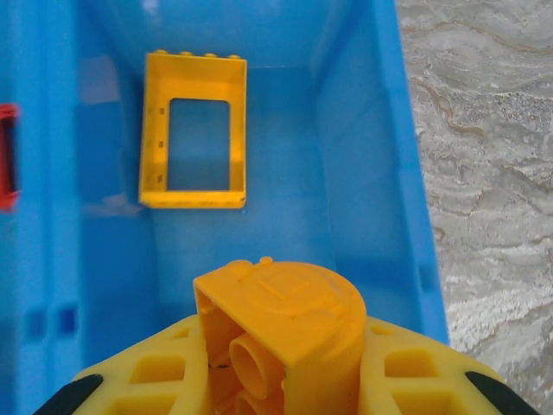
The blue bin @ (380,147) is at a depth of 6.3 inches.
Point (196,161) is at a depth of 9.6 inches.
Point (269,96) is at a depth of 10.1 inches.
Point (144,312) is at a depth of 7.8 inches.
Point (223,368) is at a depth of 2.6 inches.
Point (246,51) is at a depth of 9.3 inches.
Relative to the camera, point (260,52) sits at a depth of 9.4 inches.
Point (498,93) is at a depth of 11.1 inches.
